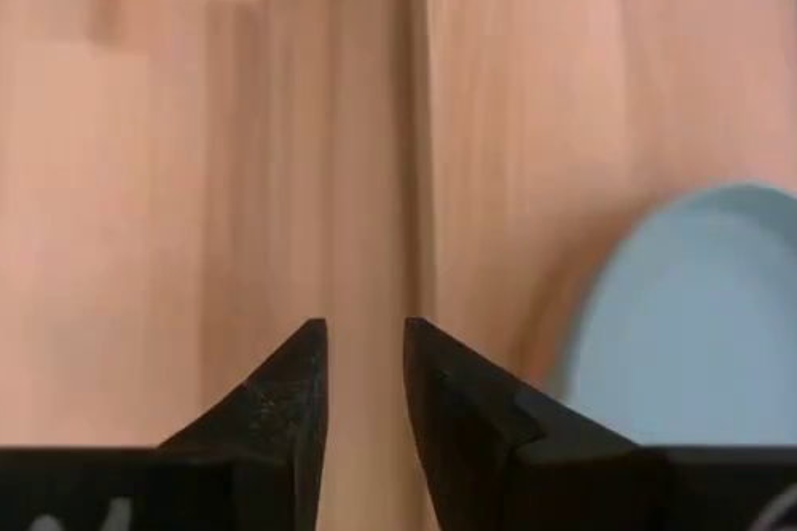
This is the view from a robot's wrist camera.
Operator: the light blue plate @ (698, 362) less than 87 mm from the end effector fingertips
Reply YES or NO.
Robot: NO
